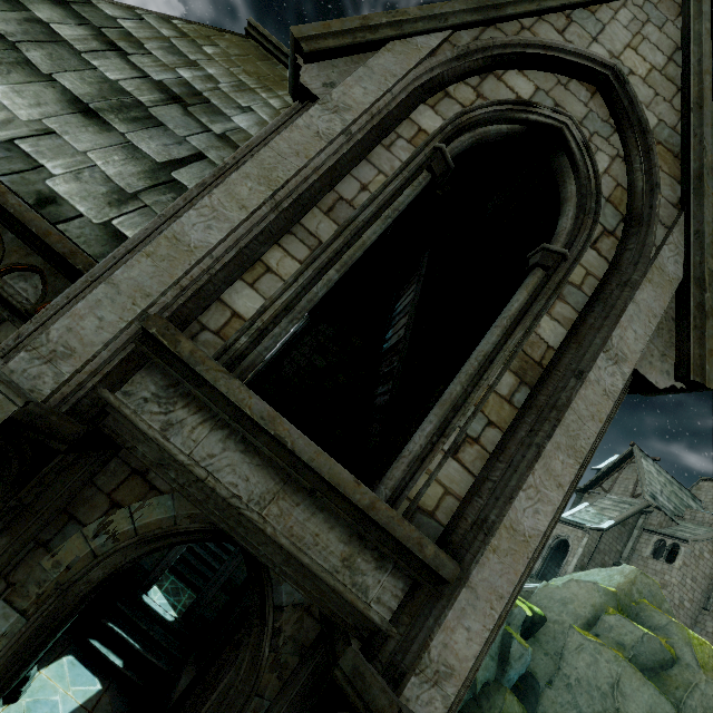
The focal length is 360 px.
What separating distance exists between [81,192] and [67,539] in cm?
373

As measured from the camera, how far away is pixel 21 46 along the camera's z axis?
4789mm

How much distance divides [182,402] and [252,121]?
18.5 ft

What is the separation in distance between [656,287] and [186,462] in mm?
4850

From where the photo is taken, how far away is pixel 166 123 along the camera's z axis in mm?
5281

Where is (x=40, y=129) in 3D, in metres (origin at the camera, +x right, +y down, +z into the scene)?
(-3.78, -2.72, 4.27)

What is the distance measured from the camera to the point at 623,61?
4.46 m

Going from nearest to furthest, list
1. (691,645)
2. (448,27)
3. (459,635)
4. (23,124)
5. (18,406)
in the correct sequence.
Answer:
(18,406), (459,635), (448,27), (23,124), (691,645)

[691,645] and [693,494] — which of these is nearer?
[691,645]

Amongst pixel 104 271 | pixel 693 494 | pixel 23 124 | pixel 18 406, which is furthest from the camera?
pixel 693 494

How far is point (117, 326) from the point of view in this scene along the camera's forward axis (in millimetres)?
2709

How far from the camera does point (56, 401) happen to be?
257cm

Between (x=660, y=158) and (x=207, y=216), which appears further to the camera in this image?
(x=660, y=158)

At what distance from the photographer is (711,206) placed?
4.02 metres

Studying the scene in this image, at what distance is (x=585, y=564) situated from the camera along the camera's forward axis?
28141 millimetres

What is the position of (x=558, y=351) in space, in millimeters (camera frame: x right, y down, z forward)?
(2053, -51, 3619)

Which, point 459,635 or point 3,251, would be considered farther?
point 3,251

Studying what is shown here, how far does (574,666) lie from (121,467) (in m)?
22.9

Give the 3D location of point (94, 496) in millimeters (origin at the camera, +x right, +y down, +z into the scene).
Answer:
(-2648, 1411, 3598)

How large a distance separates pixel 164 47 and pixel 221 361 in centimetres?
667

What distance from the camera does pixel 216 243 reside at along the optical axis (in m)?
2.99

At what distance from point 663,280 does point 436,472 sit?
10.6 feet

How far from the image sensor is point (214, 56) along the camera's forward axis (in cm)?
679
